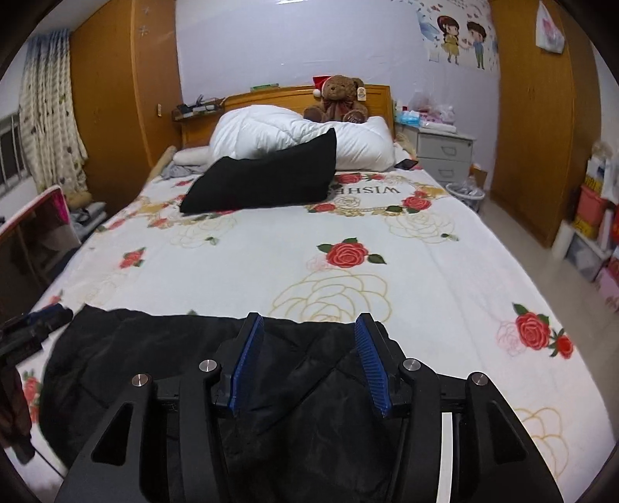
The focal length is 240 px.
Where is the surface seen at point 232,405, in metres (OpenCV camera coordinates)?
(-0.024, 0.047, 0.060)

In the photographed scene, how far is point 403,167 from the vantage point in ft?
3.285

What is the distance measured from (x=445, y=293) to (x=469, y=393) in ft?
1.177

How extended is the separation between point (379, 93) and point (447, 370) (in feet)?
5.090

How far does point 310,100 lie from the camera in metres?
1.299

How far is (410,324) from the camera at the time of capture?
1.059 ft

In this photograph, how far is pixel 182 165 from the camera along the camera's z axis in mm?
1192

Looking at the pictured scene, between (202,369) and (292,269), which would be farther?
(292,269)

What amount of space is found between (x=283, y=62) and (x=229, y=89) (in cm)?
41.8

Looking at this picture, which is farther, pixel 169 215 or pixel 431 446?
pixel 169 215

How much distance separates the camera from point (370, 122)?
103.6 centimetres

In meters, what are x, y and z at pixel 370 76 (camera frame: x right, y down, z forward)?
(0.410, -1.178, 1.246)

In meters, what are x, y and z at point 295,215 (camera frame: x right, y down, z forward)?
(-0.037, -0.097, 0.649)

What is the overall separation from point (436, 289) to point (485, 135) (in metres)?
1.846

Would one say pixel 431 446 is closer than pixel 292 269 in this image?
Yes

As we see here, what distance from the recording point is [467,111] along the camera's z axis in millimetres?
1280

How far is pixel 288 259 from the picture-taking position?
487 millimetres

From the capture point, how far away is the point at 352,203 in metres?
0.702

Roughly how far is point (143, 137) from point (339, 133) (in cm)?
110.4

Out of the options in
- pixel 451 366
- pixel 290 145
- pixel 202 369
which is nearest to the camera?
pixel 202 369

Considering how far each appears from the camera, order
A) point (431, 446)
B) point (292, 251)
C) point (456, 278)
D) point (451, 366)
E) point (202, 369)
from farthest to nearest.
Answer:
point (292, 251) → point (456, 278) → point (451, 366) → point (202, 369) → point (431, 446)

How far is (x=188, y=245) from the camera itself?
565 mm

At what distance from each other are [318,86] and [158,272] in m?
1.374
